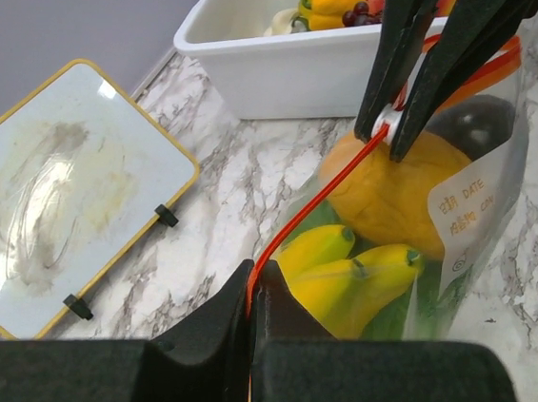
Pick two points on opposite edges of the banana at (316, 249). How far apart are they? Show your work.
Actual size ~ 1.5 cm
Edge pixels: (308, 231), (322, 263)
Size in pixels = sqrt((322 - 308)**2 + (263 - 231)**2) = 35 px
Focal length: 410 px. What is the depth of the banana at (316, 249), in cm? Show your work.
Depth = focal length * actual size / size in pixels = 410 * 1.5 / 35 = 17.6 cm
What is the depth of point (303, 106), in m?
0.555
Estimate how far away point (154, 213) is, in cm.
51.7
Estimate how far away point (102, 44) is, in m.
0.703
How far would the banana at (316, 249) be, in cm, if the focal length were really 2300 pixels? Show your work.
Depth = focal length * actual size / size in pixels = 2300 * 1.5 / 35 = 98.6 cm
